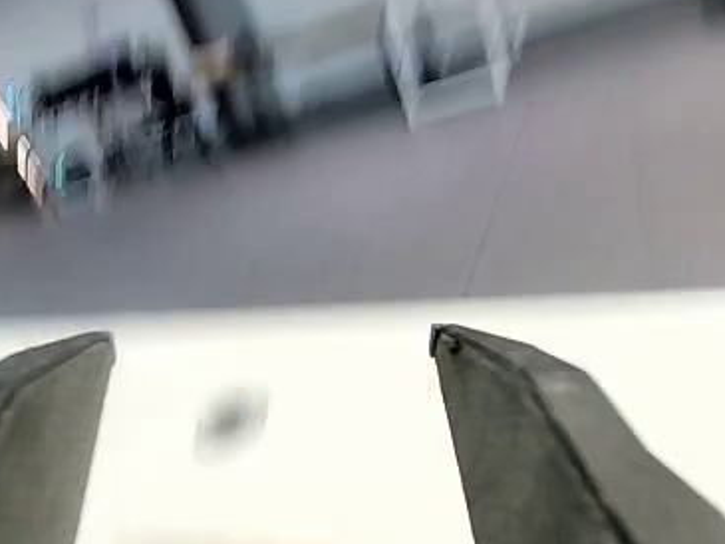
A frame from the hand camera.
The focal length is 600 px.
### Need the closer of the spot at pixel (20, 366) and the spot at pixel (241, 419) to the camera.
The spot at pixel (20, 366)

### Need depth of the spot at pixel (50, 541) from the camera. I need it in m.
0.074 m

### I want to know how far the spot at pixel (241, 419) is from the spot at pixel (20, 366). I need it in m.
0.361 m

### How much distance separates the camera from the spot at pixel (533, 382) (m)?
0.072 m

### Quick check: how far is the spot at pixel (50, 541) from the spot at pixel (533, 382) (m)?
0.063 m

